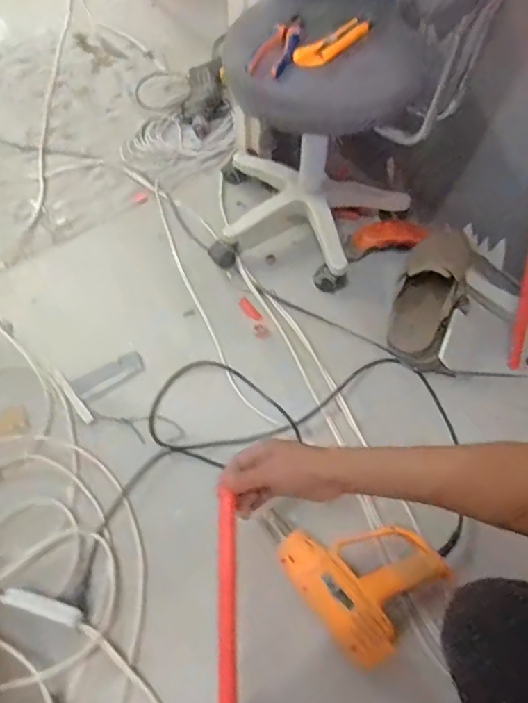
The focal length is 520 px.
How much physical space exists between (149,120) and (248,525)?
1164 millimetres

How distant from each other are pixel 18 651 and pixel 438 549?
24.96 inches

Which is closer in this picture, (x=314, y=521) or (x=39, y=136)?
(x=314, y=521)

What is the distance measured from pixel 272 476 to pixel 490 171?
72.8cm

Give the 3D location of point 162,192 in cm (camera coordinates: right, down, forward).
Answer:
(-25.4, -39.8, 126.2)

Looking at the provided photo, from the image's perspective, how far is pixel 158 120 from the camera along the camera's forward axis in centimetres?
143.8

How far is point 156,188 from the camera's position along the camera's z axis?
1272 mm

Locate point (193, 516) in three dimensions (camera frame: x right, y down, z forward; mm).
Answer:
(-117, 271, 856)

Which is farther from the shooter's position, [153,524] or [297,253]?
[297,253]

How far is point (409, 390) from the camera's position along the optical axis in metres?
0.959

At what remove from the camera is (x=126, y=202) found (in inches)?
50.71

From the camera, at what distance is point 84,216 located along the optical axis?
1.273 metres

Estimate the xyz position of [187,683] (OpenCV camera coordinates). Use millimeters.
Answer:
(-109, 467, 742)

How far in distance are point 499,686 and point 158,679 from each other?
497mm

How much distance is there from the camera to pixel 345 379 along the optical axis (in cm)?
95.9

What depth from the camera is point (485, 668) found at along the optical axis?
1.416 ft

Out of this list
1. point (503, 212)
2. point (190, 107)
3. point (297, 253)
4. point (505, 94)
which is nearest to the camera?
point (505, 94)

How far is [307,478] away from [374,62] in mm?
627

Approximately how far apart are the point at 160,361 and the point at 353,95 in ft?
1.896

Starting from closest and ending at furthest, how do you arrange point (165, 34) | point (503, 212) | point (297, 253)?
point (503, 212) → point (297, 253) → point (165, 34)

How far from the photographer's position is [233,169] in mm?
1247

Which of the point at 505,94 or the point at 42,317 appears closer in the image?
the point at 505,94

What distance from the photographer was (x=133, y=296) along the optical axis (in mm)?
1091
